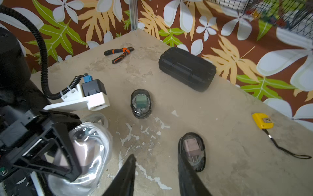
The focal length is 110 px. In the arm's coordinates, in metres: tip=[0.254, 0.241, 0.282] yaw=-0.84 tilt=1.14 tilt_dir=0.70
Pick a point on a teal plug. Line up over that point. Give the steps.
Teal plug: pixel (140, 103)
Where the gripper would land: (148, 182)
Offset right in the picture ~ -0.041 m
Offset up in the picture ~ 0.214 m
Picture right, in the arm's axes = (cos(yaw), sin(yaw)) = (cos(-0.84), sin(-0.84)) = (0.667, -0.745)
Picture up, in the arm's axes = (-sin(yaw), cos(yaw)) = (0.745, 0.667)
Move = offset right * picture right + offset up * picture up = -0.041 * (0.667, -0.745) + 0.214 * (0.745, 0.667) = (0.132, 0.173) m
New position = tip + move = (0.254, 0.241) + (0.132, 0.173) = (0.386, 0.414) m
Distance to move = sqrt(0.132**2 + 0.173**2) = 0.218 m
Lined up before the move (within 0.02 m)? 0.218 >= 0.02, so no
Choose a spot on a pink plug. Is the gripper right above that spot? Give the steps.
Pink plug: pixel (191, 150)
Where the gripper would land: (148, 182)
Offset right in the picture ~ 0.124 m
Offset up in the picture ~ 0.070 m
Picture right, in the arm's axes = (cos(yaw), sin(yaw)) = (cos(-0.84), sin(-0.84)) = (0.667, -0.745)
Picture up, in the arm's axes = (-sin(yaw), cos(yaw)) = (0.745, 0.667)
Move = offset right * picture right + offset up * picture up = 0.124 * (0.667, -0.745) + 0.070 * (0.745, 0.667) = (0.135, -0.046) m
New position = tip + move = (0.254, 0.241) + (0.135, -0.046) = (0.389, 0.195) m
Distance to move = sqrt(0.135**2 + (-0.046)**2) = 0.143 m
Lined up (within 0.02 m)? 0.143 >= 0.02, so no
